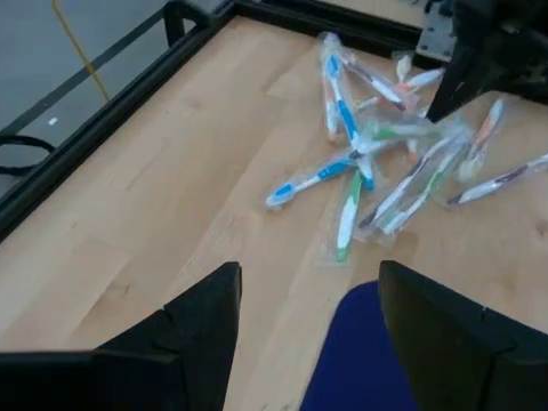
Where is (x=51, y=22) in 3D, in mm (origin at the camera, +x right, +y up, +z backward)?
(-1267, 1044, -2093)

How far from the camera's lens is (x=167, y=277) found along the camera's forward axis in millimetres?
317

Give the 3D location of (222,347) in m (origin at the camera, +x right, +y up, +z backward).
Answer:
(-0.012, -0.032, -0.083)

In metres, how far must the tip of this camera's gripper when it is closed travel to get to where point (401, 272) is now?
0.027

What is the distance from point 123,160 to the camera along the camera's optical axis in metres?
0.391

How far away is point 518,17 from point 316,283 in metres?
0.243

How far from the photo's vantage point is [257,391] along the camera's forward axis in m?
0.270

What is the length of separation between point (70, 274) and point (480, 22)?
14.49 inches

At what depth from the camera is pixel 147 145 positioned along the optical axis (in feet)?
1.328

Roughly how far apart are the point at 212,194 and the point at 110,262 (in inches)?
4.46

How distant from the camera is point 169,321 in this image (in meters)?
0.069

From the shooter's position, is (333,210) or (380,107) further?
(380,107)

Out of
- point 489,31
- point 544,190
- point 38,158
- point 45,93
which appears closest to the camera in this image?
point 489,31

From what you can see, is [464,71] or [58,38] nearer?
[464,71]

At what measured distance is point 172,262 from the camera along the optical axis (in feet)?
1.072

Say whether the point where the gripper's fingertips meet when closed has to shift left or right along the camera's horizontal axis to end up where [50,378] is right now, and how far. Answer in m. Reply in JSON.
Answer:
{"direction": "left", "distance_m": 0.032}

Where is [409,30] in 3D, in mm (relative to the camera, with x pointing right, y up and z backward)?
(199, 258, -543)

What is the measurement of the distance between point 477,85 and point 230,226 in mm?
232

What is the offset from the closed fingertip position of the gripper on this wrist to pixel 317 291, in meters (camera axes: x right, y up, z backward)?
(0.028, -0.054, -0.208)

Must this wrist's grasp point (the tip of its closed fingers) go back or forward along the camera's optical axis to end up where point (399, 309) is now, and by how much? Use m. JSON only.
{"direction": "back", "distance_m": 0.018}

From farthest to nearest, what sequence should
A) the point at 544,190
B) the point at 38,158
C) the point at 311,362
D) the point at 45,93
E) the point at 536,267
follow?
the point at 45,93 → the point at 38,158 → the point at 544,190 → the point at 536,267 → the point at 311,362

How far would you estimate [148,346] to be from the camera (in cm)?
5.9

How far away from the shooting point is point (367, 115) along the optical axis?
45.2 centimetres

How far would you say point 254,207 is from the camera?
0.366 metres

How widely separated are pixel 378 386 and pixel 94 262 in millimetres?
255

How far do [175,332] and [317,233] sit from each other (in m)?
0.294

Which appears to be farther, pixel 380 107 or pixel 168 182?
pixel 380 107
